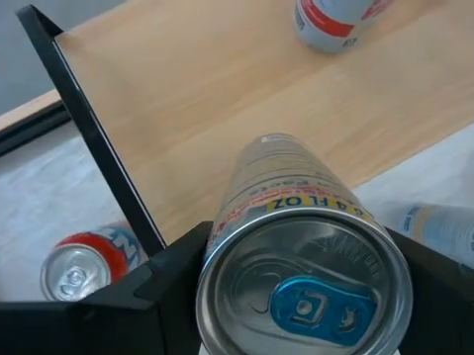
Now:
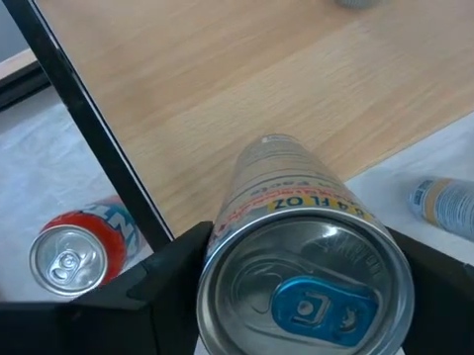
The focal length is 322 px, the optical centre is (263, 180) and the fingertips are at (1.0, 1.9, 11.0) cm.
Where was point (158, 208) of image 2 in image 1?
[158, 227]
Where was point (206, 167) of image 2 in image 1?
[203, 189]
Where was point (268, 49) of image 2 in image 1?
[258, 88]
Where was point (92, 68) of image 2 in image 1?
[106, 106]
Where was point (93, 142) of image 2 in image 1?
[104, 167]
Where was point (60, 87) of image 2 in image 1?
[79, 121]
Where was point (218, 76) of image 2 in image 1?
[215, 111]
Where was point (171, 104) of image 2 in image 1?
[174, 135]
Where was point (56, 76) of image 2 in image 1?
[76, 112]
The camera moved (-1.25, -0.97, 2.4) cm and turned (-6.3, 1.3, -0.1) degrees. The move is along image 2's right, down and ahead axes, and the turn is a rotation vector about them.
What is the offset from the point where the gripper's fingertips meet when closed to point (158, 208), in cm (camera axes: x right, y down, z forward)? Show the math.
Same point in image 1: (158, 227)
Lens distortion: small
With the camera's turn undone = (158, 227) rotated by (6.3, -1.3, 0.1) degrees = (151, 191)
Disparity in y = 191 - 208 = -17 px
Pixels from centre = 191 - 180 = 11 px
Depth = (focal length * move down - pixels from centre * move ahead) / disparity = (322 * (-0.97) - 11 * 2.4) / (-17) = (-312.34 - 26.4) / (-17) = -338.74 / (-17) = 19.9 cm
Right of the camera = (x - centre x) * depth / focal length = (158 - 263) * 19.9 / 322 = -6.5 cm
Down from the camera = (y - centre y) * depth / focal length = (208 - 180) * 19.9 / 322 = 1.7 cm
From the fingertips = (right, down, depth) - fingertips = (-6.5, 1.7, 19.9) - (1.0, 1.9, 11.0) = (-7.5, -0.2, 8.9) cm
Would the fingertips close on that exact spot? no
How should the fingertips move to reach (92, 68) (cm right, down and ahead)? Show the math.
Same point in image 1: (106, 106)
Lens distortion: small
With the camera's turn undone = (106, 106) rotated by (6.3, -1.3, 0.1) degrees = (92, 66)
Disparity in y = 66 - 68 = -2 px, too small to triangulate
Depth by eye: about 19.4 cm
Right of the camera = (x - centre x) * depth / focal length = (92 - 263) * 19.4 / 322 = -10.3 cm
Down from the camera = (y - centre y) * depth / focal length = (68 - 180) * 19.4 / 322 = -6.7 cm
From the fingertips = (right, down, depth) - fingertips = (-10.3, -6.7, 19.4) - (1.0, 1.9, 11.0) = (-11.3, -8.6, 8.4) cm
Would the fingertips close on that exact spot? no
